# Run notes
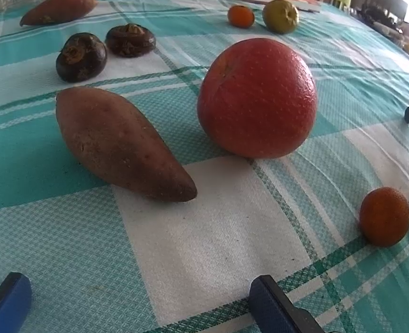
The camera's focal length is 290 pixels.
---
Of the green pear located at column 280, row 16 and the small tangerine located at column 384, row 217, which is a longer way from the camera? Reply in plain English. From the camera's viewpoint, the farther of the green pear located at column 280, row 16 and the small tangerine located at column 384, row 217 is the green pear.
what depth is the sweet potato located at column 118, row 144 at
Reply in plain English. The sweet potato located at column 118, row 144 is at a depth of 0.124 m.
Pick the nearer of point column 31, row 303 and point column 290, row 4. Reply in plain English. Between point column 31, row 303 and point column 290, row 4, the one closer to the camera is point column 31, row 303.
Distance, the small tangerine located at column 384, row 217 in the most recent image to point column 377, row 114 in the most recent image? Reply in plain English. The Euclidean distance from the small tangerine located at column 384, row 217 in the most recent image to point column 377, row 114 in the most recent image measures 0.168 m.
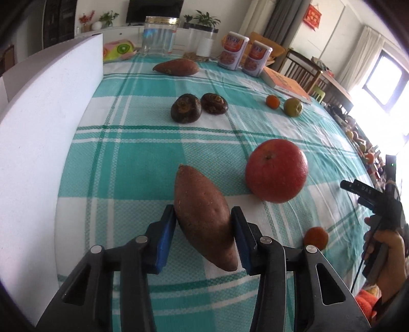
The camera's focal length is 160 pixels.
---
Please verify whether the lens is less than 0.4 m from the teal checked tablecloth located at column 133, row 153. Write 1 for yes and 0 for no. 1
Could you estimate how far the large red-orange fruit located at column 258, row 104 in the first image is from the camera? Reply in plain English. The z-distance from the camera to the large red-orange fruit located at column 258, row 104 in the first image is 0.135 m.
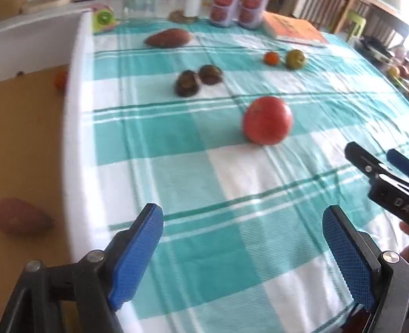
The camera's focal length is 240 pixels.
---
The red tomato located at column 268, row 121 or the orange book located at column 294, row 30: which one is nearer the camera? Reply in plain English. Of the red tomato located at column 268, row 121 and the orange book located at column 294, row 30, the shallower in depth is the red tomato.
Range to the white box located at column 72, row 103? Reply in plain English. The camera's distance to the white box located at column 72, row 103 comes out to 0.186 m.
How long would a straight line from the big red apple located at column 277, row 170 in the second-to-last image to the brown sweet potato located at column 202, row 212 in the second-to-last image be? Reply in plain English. The big red apple located at column 277, row 170 in the second-to-last image and the brown sweet potato located at column 202, row 212 in the second-to-last image are 0.077 m apart.
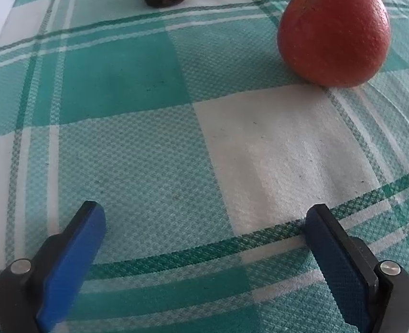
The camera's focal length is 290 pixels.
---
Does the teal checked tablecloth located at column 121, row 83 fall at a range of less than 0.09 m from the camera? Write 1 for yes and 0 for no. 0
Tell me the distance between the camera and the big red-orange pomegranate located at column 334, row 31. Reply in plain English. By my estimate, the big red-orange pomegranate located at column 334, row 31 is 0.123 m from the camera.
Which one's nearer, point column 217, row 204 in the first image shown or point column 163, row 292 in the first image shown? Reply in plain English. When point column 217, row 204 in the first image shown and point column 163, row 292 in the first image shown are compared by distance to the camera, the closer is point column 163, row 292 in the first image shown.
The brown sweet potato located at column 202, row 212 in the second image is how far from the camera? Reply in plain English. The distance from the camera to the brown sweet potato located at column 202, row 212 in the second image is 0.098 m.
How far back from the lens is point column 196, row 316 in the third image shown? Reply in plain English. The distance from the camera to point column 196, row 316 in the third image shown is 0.194 m.
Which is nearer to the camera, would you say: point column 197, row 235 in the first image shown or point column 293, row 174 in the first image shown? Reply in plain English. Depth-wise, of point column 197, row 235 in the first image shown and point column 293, row 174 in the first image shown, the nearer is point column 197, row 235 in the first image shown.
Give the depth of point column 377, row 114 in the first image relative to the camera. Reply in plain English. From the lens, point column 377, row 114 in the first image is about 0.258 m away.
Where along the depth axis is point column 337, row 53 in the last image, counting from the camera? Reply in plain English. By my estimate, point column 337, row 53 in the last image is 0.128 m from the camera.
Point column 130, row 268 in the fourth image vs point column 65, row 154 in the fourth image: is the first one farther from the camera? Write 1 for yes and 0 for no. 0
